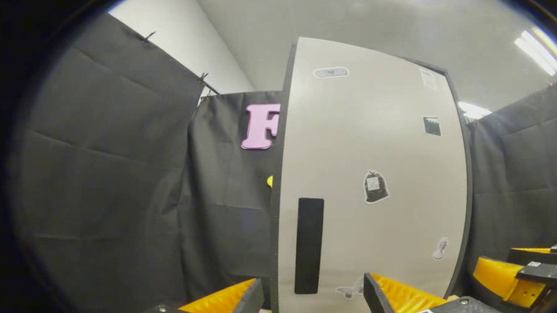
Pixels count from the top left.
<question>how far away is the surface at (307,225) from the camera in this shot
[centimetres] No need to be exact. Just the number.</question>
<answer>28</answer>
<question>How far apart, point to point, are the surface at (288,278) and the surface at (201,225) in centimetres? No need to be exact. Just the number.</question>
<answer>81</answer>
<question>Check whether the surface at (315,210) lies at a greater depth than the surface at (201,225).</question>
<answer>no</answer>
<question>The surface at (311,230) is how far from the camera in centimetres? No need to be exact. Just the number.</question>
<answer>28</answer>
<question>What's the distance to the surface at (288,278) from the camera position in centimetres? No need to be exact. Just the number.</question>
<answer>27</answer>
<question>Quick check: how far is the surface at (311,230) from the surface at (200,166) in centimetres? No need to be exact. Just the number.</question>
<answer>90</answer>
